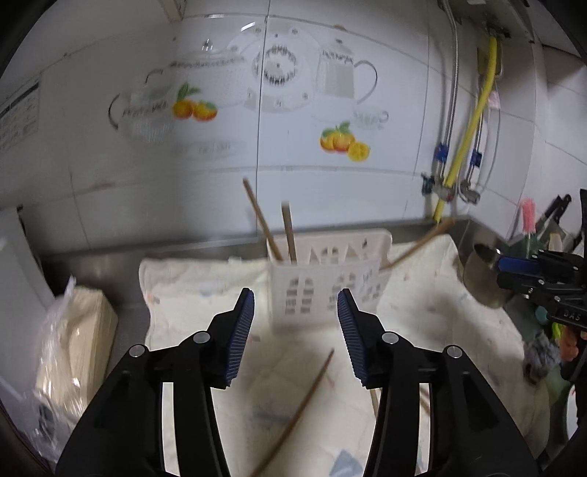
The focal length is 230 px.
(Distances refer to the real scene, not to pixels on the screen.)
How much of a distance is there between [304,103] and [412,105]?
225mm

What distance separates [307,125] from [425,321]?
15.88 inches

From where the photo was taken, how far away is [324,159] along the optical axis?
0.354 m

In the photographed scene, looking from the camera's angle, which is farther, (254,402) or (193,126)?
(193,126)

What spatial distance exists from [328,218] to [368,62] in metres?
0.298

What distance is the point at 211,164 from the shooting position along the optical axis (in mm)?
303

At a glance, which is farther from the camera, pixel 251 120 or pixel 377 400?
pixel 251 120

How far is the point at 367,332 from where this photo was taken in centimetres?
8.2

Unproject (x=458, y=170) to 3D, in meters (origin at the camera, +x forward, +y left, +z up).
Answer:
(0.429, -0.397, 0.163)

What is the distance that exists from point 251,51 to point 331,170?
23.5cm

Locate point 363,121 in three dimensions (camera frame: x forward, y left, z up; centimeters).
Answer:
(33.7, -11.5, 19.7)

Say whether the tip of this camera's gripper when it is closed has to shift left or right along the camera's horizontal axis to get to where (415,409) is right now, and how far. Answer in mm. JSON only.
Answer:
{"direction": "right", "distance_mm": 33}

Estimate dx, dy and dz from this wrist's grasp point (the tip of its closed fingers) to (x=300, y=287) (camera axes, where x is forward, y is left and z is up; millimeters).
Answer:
(155, -6, -30)

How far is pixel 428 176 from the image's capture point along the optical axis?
1.431 feet

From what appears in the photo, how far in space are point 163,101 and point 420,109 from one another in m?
0.456

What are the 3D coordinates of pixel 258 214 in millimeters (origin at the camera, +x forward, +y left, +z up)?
(290, 48, 30)

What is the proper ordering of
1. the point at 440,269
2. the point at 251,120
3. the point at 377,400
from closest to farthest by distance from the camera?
the point at 377,400 < the point at 251,120 < the point at 440,269

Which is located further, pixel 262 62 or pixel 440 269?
pixel 440 269

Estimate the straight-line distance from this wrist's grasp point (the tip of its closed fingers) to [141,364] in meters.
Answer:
0.093

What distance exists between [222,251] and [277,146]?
18.4 cm

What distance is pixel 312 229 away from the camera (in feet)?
1.346

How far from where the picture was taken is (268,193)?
0.356 metres

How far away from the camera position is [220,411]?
0.209 m

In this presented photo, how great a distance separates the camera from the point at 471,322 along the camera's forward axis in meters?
0.340

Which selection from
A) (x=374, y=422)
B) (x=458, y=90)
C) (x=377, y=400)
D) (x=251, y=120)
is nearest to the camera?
(x=374, y=422)

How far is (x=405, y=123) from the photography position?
0.359 metres

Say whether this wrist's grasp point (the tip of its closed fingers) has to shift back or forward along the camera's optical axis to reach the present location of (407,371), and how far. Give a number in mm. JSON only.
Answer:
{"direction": "back", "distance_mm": 73}
